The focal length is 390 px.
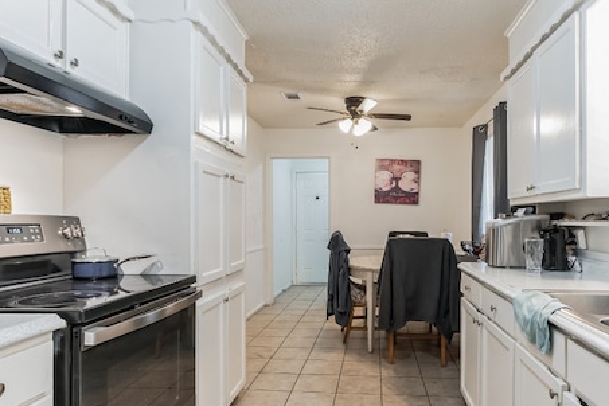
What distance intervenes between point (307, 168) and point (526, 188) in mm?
4789

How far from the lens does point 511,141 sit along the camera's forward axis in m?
2.41

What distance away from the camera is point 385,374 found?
9.62 feet

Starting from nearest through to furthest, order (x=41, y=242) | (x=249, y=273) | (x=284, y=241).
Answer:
1. (x=41, y=242)
2. (x=249, y=273)
3. (x=284, y=241)

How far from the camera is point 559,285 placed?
5.24ft

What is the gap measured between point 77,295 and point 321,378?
6.49 feet

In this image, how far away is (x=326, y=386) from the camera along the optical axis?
276 centimetres

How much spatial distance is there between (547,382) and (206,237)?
5.28 ft

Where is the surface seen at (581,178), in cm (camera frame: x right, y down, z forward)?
(119, -11, 157)

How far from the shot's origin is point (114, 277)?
1.85m

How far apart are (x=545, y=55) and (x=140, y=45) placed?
1990 millimetres

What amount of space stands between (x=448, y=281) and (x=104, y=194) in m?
2.45

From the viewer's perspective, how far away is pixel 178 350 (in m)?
1.75

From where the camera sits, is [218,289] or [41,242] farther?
[218,289]

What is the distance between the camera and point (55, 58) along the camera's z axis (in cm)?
159

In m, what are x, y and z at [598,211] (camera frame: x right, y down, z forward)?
(1.52, 0.04, 1.87)

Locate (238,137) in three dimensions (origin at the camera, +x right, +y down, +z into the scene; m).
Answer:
(-0.41, -0.42, 2.62)

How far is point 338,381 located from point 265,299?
255 cm

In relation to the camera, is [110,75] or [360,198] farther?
[360,198]

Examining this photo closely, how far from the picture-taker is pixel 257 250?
5067mm

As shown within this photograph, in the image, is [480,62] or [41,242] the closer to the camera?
[41,242]

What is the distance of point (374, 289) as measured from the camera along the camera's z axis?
3.44 meters

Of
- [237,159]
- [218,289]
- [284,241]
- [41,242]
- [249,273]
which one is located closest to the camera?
[41,242]
